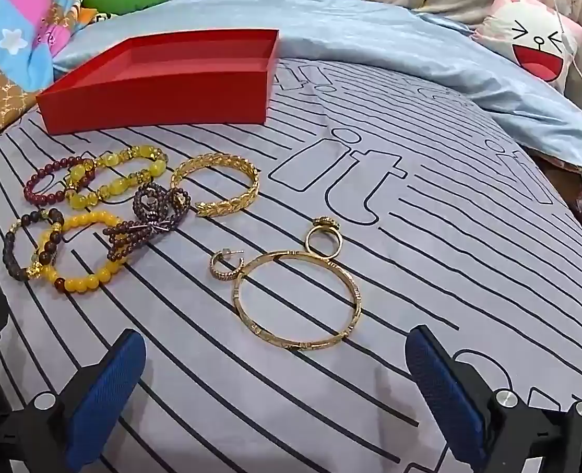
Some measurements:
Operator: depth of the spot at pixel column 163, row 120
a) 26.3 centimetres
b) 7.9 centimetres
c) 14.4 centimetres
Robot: a)
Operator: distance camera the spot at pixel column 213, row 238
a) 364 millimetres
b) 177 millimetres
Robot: b)
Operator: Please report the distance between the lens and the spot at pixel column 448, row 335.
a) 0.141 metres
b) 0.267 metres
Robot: a)
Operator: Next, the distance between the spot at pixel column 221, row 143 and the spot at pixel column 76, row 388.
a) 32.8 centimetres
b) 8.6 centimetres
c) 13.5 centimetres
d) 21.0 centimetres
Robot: d)
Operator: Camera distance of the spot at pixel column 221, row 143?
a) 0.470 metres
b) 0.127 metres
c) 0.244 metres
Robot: c)
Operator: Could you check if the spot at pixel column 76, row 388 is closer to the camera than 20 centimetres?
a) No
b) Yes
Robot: b)
